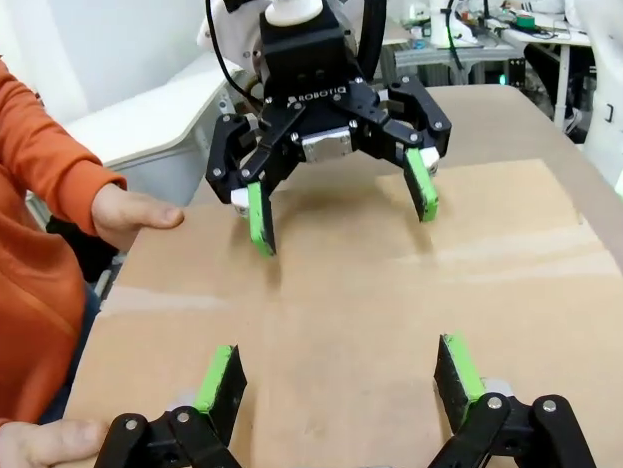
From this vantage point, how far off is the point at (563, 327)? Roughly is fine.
~15 centimetres

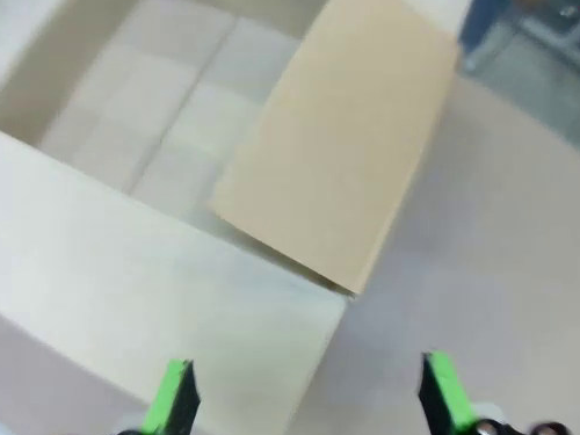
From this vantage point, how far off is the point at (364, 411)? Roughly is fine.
~37 centimetres

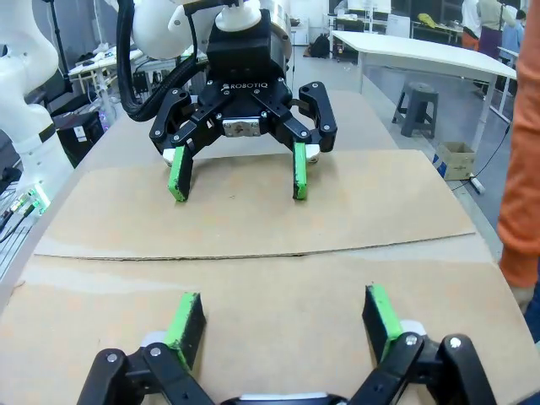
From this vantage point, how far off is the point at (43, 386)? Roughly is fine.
~10 centimetres

